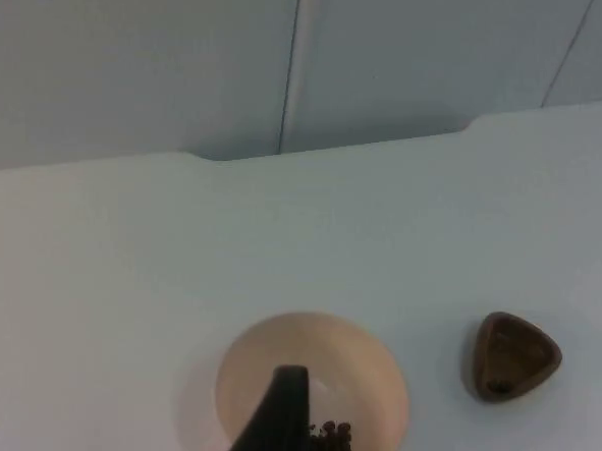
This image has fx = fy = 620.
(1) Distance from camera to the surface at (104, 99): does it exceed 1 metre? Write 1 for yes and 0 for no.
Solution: 0
